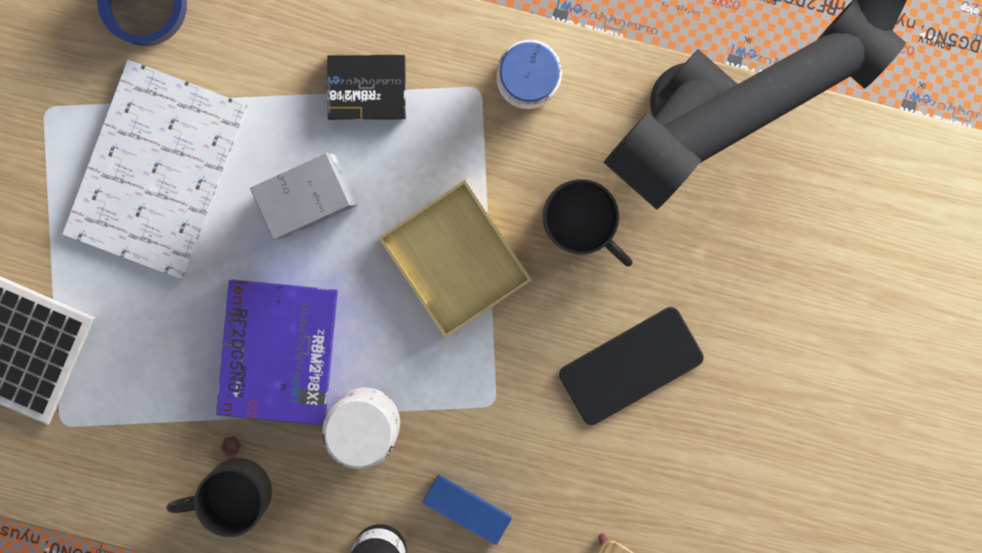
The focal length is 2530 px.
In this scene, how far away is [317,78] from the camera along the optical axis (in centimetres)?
281.7

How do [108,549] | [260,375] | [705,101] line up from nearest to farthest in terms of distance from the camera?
[705,101], [260,375], [108,549]

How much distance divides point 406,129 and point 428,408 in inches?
12.28

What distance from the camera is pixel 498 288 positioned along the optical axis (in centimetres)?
282.1

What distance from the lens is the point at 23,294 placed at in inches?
110.65

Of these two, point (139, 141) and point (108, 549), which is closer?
point (139, 141)

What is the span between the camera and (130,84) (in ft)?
9.208

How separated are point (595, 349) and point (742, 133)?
0.420m

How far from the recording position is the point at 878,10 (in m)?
2.586

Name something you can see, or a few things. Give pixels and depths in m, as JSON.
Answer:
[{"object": "box", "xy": [304, 196], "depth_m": 2.656}]

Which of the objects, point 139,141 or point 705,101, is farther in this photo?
point 139,141

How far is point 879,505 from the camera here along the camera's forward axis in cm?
283.2

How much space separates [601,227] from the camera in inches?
110.97

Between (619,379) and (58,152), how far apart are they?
0.674 meters

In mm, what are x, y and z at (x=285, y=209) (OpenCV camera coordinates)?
(-215, -70, 2656)

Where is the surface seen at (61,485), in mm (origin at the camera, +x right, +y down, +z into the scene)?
(-481, 233, 2831)

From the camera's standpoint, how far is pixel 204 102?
2807 millimetres

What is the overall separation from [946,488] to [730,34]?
86.0 cm
